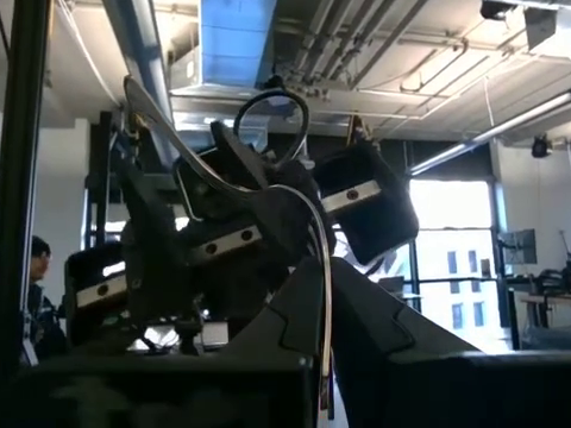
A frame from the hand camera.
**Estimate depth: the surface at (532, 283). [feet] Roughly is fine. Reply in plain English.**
The z-distance from the camera to the surface at (532, 283) is 12 feet.

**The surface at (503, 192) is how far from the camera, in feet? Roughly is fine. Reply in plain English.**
The surface at (503, 192) has a depth from the camera of 15 feet.

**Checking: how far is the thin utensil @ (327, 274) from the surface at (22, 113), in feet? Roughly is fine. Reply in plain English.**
The surface at (22, 113) lies at a distance from the thin utensil @ (327, 274) of about 2 feet.

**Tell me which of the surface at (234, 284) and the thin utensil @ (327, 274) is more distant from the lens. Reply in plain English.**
Of the surface at (234, 284) and the thin utensil @ (327, 274), the one with the larger depth is the surface at (234, 284).

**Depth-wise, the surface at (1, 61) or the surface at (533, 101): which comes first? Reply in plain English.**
Checking the surface at (1, 61) against the surface at (533, 101), the one with less depth is the surface at (1, 61).

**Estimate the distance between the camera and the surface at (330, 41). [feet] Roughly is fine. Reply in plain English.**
From where the picture was taken, the surface at (330, 41) is about 10 feet away.

